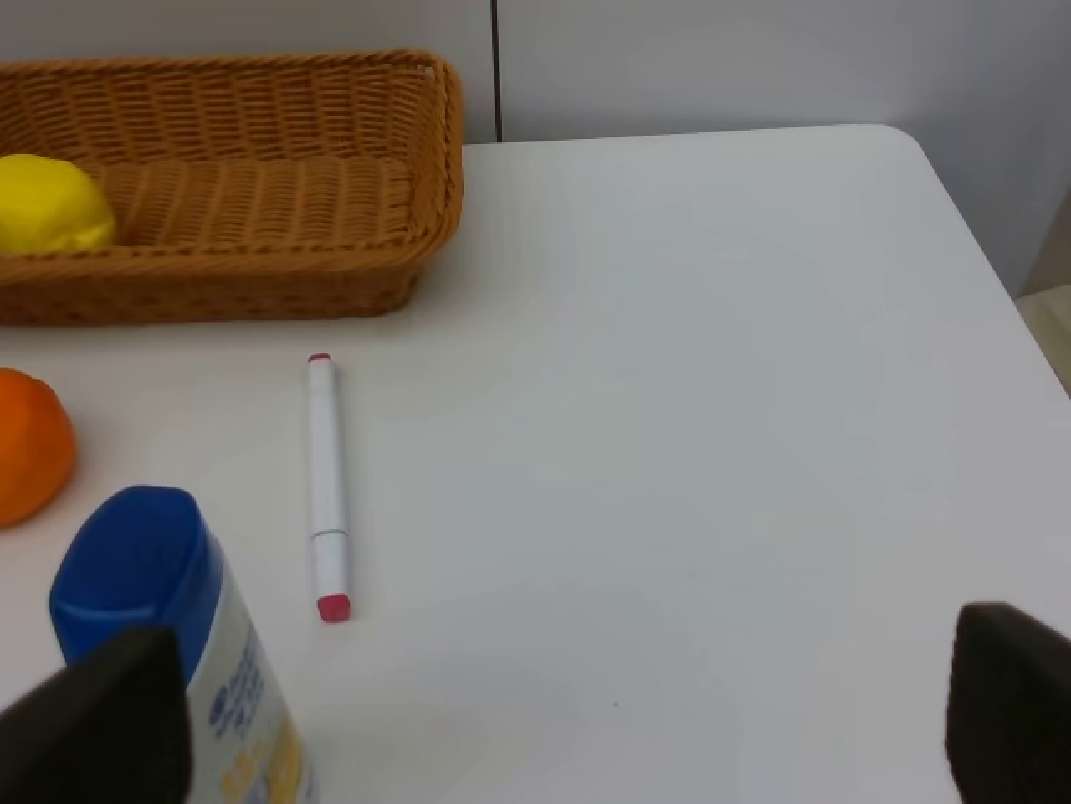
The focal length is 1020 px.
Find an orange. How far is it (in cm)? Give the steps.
Pixel: (35, 426)
Endpoints: (38, 381), (38, 510)
Span in the image = 510 - 381 = 129 px
True span ~ 5.6 cm
Distance = focal length * true span / span in the image = 1020 * 5.6 / 129 = 44.3 cm
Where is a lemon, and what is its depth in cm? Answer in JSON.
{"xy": [54, 208], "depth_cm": 52.2}
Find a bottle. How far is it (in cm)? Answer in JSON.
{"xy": [143, 561], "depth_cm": 25.0}
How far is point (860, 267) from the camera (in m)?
0.575
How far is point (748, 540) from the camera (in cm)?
44.6
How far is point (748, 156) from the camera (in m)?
0.649
